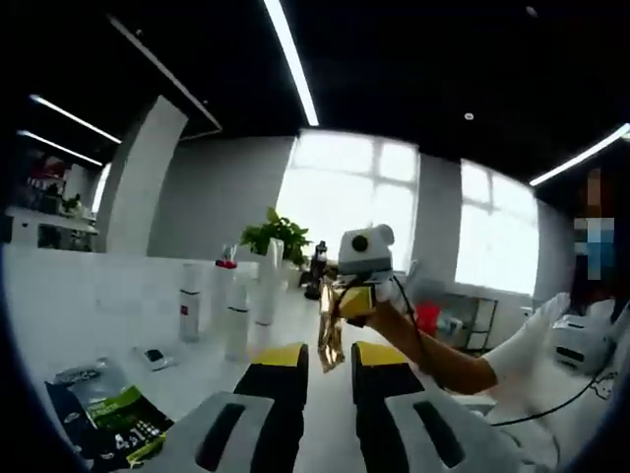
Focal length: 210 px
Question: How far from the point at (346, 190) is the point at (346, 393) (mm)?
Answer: It comes to 2399 millimetres.

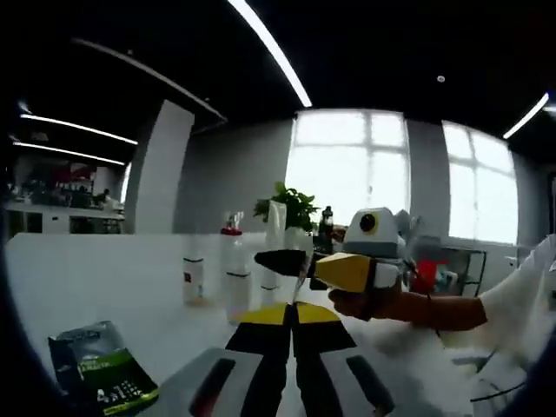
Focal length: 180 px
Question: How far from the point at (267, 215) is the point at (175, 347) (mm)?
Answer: It comes to 922 millimetres.

